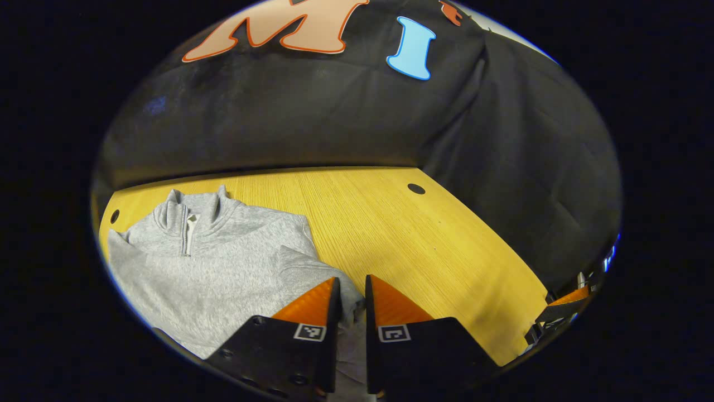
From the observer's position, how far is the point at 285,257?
0.187 meters

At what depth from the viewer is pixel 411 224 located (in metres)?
0.330

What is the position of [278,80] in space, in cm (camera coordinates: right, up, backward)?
(-14.2, 25.6, -22.1)

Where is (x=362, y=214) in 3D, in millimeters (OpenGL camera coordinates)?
(9, -19, -323)

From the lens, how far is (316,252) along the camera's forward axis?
231 mm

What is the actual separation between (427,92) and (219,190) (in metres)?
0.552

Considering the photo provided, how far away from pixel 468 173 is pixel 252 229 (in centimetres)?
70.3

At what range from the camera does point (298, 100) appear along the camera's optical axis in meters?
0.269

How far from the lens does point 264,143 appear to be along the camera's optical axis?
30.1cm

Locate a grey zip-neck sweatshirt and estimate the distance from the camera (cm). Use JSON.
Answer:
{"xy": [223, 268], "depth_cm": 16.4}

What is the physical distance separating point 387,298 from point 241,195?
310mm

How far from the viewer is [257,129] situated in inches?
10.75

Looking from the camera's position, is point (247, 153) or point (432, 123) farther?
point (432, 123)

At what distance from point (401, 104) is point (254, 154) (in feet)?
1.198

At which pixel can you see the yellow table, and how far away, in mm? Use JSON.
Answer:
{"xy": [435, 245], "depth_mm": 294}

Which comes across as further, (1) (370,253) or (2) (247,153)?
(2) (247,153)

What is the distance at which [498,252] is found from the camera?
1.042 feet

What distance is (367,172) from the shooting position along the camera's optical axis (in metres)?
0.450

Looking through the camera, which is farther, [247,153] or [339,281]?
[247,153]
